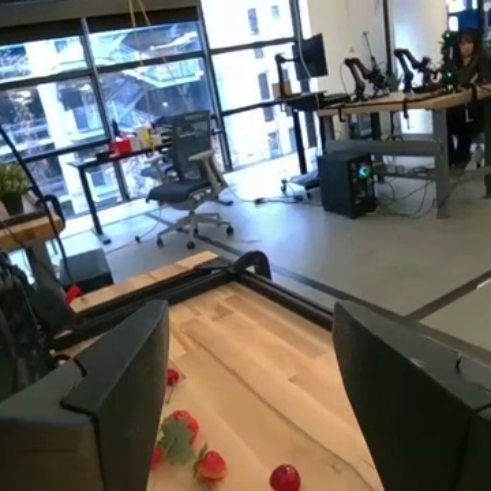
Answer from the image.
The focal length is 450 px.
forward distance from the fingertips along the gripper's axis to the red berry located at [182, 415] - 25 centimetres
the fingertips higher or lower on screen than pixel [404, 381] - higher
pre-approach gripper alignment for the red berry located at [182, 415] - 5 centimetres left and 25 centimetres down
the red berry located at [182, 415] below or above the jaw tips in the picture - below
